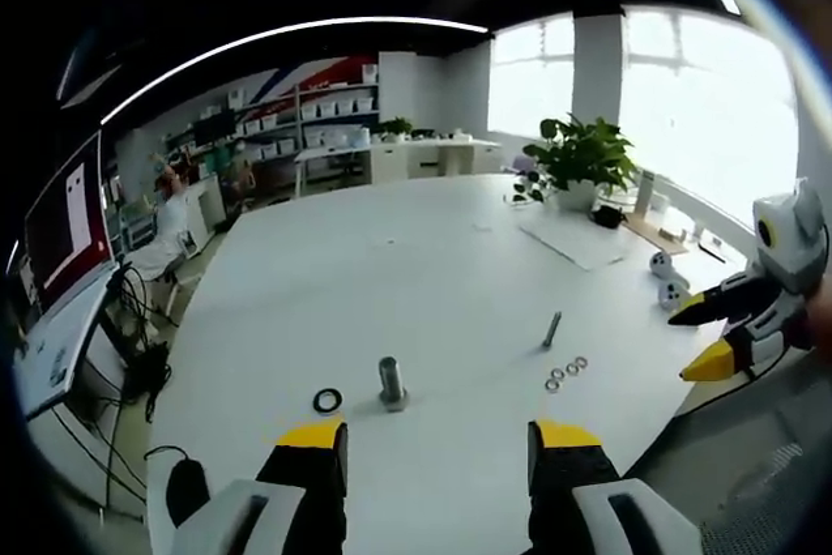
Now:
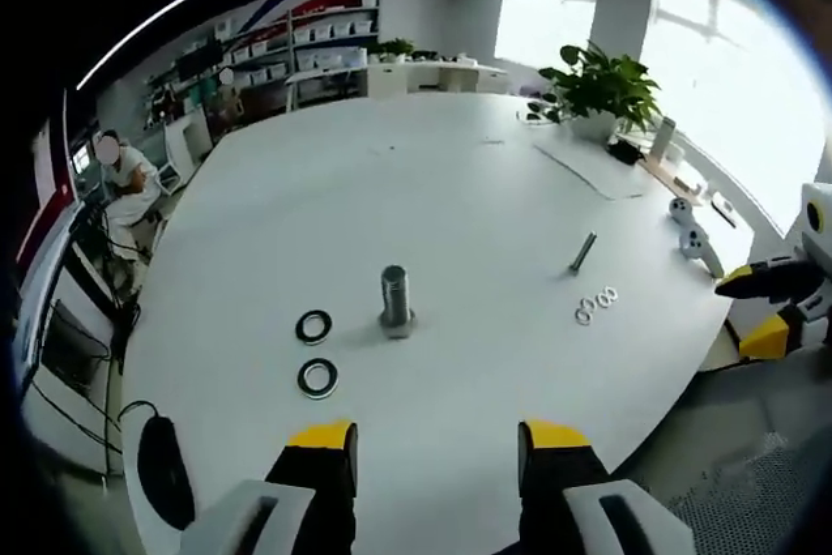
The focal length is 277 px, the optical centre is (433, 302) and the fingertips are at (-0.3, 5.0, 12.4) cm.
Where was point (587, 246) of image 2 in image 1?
[555, 323]
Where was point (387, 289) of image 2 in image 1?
[383, 374]
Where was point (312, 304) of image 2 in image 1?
[324, 383]
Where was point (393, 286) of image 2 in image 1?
[388, 371]
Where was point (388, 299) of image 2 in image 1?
[385, 381]
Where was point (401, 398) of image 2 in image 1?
[397, 458]
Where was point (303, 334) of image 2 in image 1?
[319, 407]
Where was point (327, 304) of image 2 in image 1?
[337, 384]
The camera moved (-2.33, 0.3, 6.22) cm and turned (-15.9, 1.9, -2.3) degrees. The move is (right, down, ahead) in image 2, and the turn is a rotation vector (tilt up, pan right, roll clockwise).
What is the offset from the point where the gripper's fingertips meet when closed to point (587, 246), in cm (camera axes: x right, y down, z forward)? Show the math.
Match in image 1: (555, 323)
Lens distortion: too large to triangulate
Depth by eye ≈ 26.2 cm
Right of the camera ≈ 16.6 cm
Down from the camera ≈ -6.1 cm
From the fingertips = (right, down, depth) - fingertips = (16.6, -6.1, 26.2) - (-0.3, 5.0, 12.4) = (16.9, -11.1, 13.8) cm
Between the fingers? no
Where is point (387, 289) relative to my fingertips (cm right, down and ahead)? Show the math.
Match in image 1: (383, 374)
Lens distortion: too large to triangulate
Depth by eye ≈ 19.4 cm
Right of the camera = (x - centre x) × depth / focal length = (387 - 433) × 19.4 / 277 = -3.2 cm
Down from the camera = (y - centre y) × depth / focal length = (289 - 302) × 19.4 / 277 = -0.9 cm
From the fingertips = (right, down, depth) - fingertips = (-3.2, -0.9, 19.4) - (-0.3, 5.0, 12.4) = (-2.9, -5.9, 7.0) cm
Between the fingers? no
